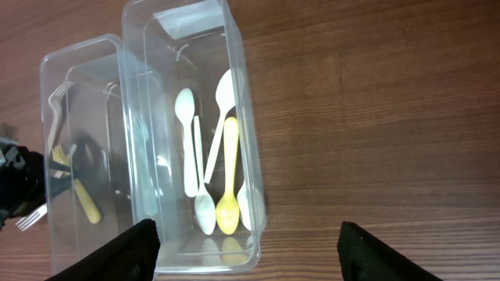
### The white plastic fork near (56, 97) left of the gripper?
Yes

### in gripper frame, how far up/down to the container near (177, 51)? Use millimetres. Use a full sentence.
The gripper's vertical error to the container near (177, 51), expressed in its own frame, is 32 mm up.

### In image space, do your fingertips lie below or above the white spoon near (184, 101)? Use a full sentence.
The fingertips appear below the white spoon near (184, 101) in the shot.

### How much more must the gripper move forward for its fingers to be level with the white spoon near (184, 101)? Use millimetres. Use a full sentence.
Looking down the gripper's axis, the fingertips are behind the white spoon near (184, 101) by 293 mm.

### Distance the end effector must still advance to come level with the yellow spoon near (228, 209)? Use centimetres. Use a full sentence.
Looking down the gripper's axis, the fingertips are behind the yellow spoon near (228, 209) by 19.9 cm.

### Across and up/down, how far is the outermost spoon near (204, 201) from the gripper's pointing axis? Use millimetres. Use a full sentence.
Aligning the claw with the outermost spoon near (204, 201) in gripper coordinates takes 62 mm to the left and 156 mm down.

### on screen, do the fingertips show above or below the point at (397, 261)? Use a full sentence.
In the photo, the fingertips are above the point at (397, 261).

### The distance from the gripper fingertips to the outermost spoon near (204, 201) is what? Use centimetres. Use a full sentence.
From the fingertips, the distance to the outermost spoon near (204, 201) comes to 27.3 cm.

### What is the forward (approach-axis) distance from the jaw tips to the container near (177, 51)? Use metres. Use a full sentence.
To be level with the container near (177, 51), the gripper must still advance 0.343 m.

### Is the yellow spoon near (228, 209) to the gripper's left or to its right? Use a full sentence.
Measured against the claw, the yellow spoon near (228, 209) lies left.

